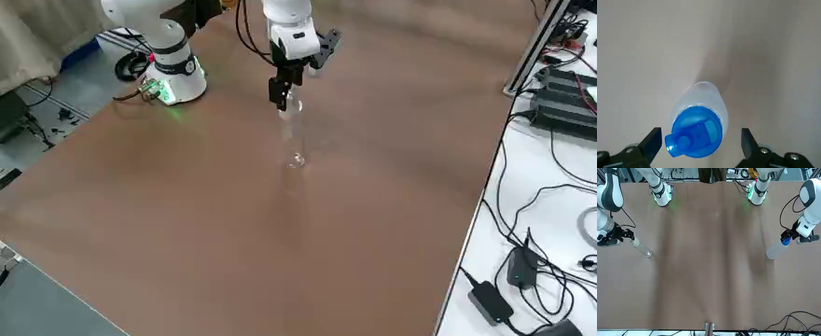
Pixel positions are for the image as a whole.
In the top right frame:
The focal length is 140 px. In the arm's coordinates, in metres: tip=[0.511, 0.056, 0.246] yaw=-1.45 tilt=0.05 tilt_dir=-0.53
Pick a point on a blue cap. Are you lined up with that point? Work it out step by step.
Blue cap: pixel (695, 132)
Where the gripper would land: (702, 129)
Offset right in the image ≈ -0.007 m
Offset up in the image ≈ 0.000 m
Image right, in the arm's axes = (cos(yaw), sin(yaw)) = (cos(-1.45), sin(-1.45)) = (0.121, -0.993)
Image up, in the arm's axes = (-sin(yaw), cos(yaw)) = (0.993, 0.121)
Move = offset right × image right + offset up × image up = -0.007 × (0.121, -0.993) + 0.000 × (0.993, 0.121) = (-0.001, 0.007) m
Target = tip + move = (0.511, 0.056) + (-0.001, 0.007) = (0.510, 0.063) m
Distance to move = √((-0.001)² + 0.007²) = 0.007 m
Lined up (within 0.02 m)? 0.007 < 0.02, so yes
